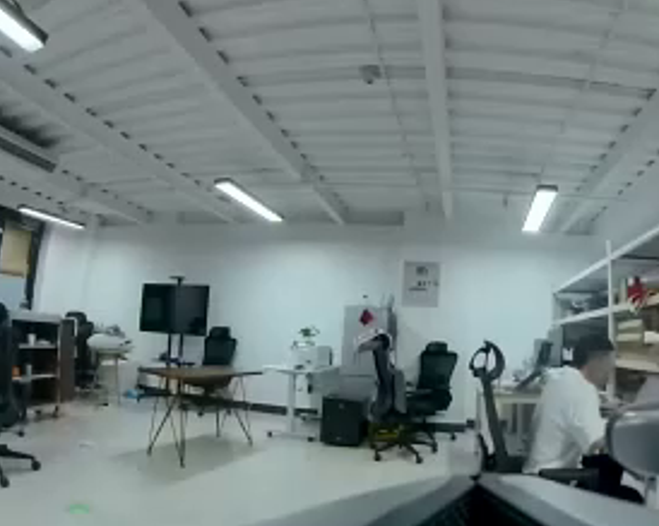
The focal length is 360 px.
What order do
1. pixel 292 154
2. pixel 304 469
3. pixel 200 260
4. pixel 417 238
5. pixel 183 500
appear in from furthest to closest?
pixel 200 260 > pixel 417 238 > pixel 292 154 > pixel 304 469 > pixel 183 500

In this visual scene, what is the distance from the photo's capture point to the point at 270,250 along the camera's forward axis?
5.282 meters

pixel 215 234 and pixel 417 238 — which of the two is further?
pixel 215 234

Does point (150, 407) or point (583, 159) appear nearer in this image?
point (583, 159)

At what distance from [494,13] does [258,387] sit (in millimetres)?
4715

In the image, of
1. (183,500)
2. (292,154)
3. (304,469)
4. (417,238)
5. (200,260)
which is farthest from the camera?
(200,260)

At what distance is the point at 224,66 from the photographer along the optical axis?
100.32 inches

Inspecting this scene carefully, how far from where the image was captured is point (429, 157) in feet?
11.137

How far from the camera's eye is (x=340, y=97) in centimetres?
276.6

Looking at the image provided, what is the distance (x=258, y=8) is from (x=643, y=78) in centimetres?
244.1

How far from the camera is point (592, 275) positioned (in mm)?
2790

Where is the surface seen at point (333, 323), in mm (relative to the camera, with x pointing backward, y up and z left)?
(-4678, -755, -29)

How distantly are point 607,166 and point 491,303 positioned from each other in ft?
6.846

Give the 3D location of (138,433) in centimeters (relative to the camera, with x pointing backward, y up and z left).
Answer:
(-344.1, -158.5, 196.3)

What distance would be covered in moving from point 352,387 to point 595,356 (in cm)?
305.3

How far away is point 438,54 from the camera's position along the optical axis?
6.234ft

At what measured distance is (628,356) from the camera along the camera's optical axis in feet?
5.753

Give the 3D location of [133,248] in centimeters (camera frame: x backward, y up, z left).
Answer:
(-595.4, 25.9, 312.6)

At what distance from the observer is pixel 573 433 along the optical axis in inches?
42.18

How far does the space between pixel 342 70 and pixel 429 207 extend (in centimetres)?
256.2

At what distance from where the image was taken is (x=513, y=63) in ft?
6.538

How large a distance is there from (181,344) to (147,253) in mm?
1577

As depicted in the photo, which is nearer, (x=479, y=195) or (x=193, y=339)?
(x=479, y=195)
